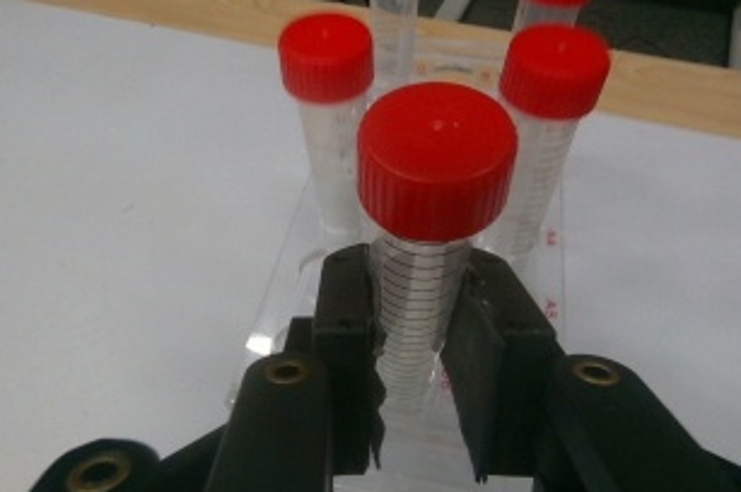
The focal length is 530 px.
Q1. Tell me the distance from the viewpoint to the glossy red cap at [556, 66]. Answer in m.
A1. Approximately 0.104 meters

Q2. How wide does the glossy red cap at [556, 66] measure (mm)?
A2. Approximately 19 millimeters

